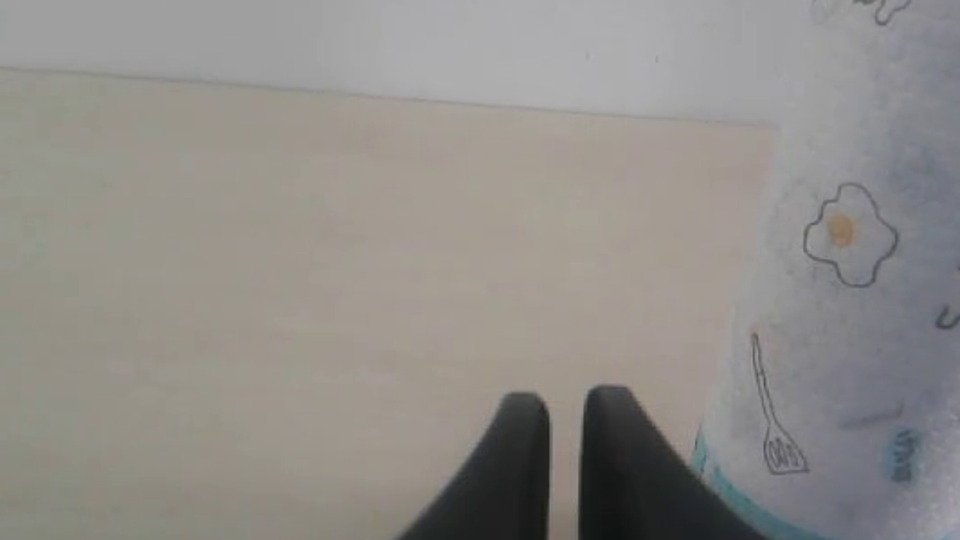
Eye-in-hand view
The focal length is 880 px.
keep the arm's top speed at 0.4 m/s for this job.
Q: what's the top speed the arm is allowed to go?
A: 0.4 m/s
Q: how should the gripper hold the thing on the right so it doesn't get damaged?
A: gently, without squashing it
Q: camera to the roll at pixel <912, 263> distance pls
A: ~0.202 m
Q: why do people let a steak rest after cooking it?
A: resting helps the meat hold on to its juices when you cut it.
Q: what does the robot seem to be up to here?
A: it looks like it may be moving in to pick up the paper towel roll, though it isn't holding it yet.
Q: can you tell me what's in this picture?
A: a dark two-fingered gripper is over a pale wood-look surface, with a white paper towel roll printed with little kitchen drawings on the right.
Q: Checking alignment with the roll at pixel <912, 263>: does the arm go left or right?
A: right
